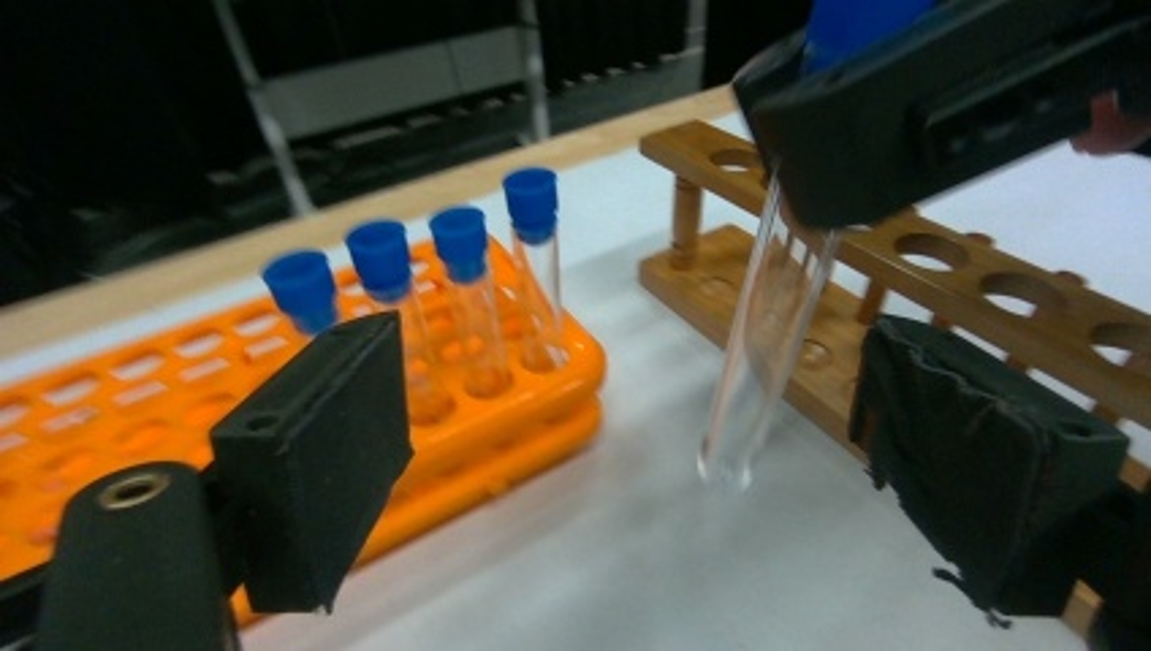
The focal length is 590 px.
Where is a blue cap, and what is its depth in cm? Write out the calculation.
Pixel: (530, 183)
Edge pixels: (528, 168), (536, 241)
Apparent span = √((536 - 528)² + (241 - 168)²) = 73 px
Physical span ≈ 2.2 cm
Distance from the camera = focal length · physical span / apparent span = 590 · 2.2 / 73 = 17.8 cm
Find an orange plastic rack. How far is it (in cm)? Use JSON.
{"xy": [120, 410], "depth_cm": 21.2}
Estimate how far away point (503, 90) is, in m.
2.266
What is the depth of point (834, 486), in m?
0.225
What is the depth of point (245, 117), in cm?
191.8
